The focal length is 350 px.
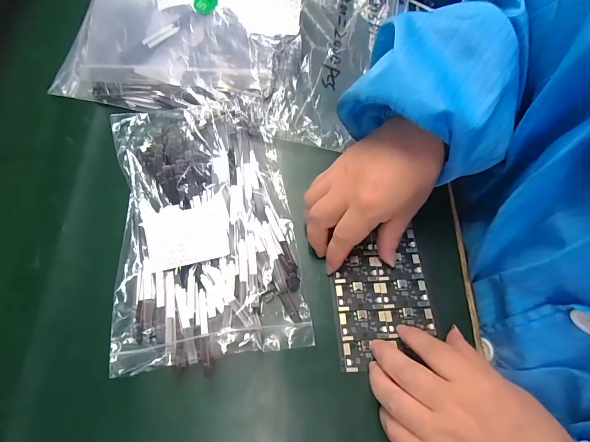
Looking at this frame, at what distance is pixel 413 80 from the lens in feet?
0.736

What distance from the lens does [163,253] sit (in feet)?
0.953

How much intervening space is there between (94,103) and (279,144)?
205 millimetres

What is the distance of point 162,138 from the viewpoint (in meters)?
0.328

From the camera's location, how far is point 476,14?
23.7 cm

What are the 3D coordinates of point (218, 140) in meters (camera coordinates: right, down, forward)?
(-0.072, -0.075, 0.316)

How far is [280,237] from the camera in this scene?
0.989 feet

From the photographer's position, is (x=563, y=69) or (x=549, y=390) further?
(x=549, y=390)

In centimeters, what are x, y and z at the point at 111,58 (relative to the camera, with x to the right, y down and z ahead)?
(-19.5, -17.2, 34.8)

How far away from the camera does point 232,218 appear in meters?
0.304

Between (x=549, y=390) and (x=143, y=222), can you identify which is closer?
(x=549, y=390)

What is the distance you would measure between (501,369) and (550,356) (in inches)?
1.64

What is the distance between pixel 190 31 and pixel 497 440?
40.6 cm

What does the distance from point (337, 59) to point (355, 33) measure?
67 mm

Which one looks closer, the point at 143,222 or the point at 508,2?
the point at 508,2

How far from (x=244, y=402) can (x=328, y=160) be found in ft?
0.723

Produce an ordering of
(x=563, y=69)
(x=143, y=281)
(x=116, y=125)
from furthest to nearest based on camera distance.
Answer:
(x=116, y=125) → (x=143, y=281) → (x=563, y=69)

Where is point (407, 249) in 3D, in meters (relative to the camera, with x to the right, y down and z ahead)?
(0.095, 0.024, 0.305)

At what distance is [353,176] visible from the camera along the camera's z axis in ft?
0.864

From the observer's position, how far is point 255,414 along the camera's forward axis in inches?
9.96

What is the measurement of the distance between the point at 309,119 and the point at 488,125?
0.160 meters

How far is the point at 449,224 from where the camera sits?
0.396 meters

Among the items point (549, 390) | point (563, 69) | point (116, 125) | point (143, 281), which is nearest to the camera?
point (563, 69)
